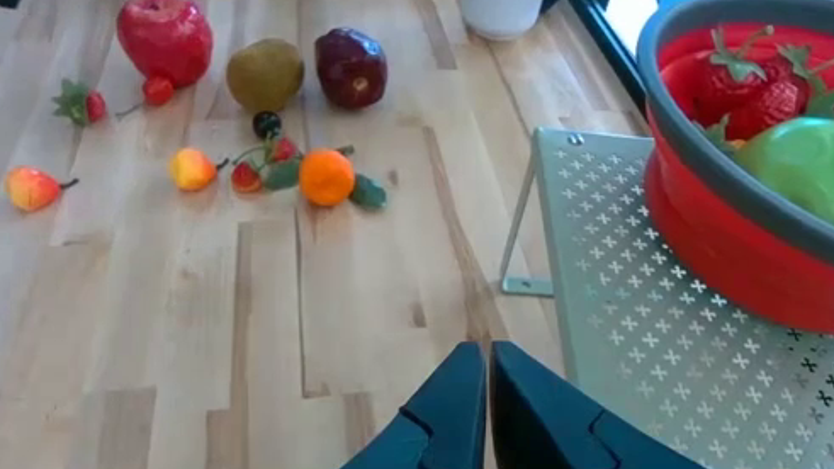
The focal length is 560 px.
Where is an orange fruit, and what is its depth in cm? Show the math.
Location: (325, 175)
Edge pixels: (299, 177), (354, 177)
Size in the image = 354 − 299 = 55 px
Actual size ≈ 4.2 cm
Depth = focal length × actual size ÷ size in the image = 560 × 4.2 ÷ 55 = 42.8 cm
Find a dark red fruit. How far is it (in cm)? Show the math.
Location: (352, 62)
Edge pixels: (350, 29), (350, 107)
Size in the image = 107 − 29 = 78 px
Actual size ≈ 6.8 cm
Depth = focal length × actual size ÷ size in the image = 560 × 6.8 ÷ 78 = 48.8 cm
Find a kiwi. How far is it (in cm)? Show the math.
Location: (265, 68)
Edge pixels: (226, 75), (303, 75)
Size in the image = 303 − 226 = 77 px
Actual size ≈ 6.5 cm
Depth = focal length × actual size ÷ size in the image = 560 × 6.5 ÷ 77 = 47.3 cm
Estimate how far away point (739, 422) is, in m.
0.216
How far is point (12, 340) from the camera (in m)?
0.346
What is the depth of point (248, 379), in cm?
35.0
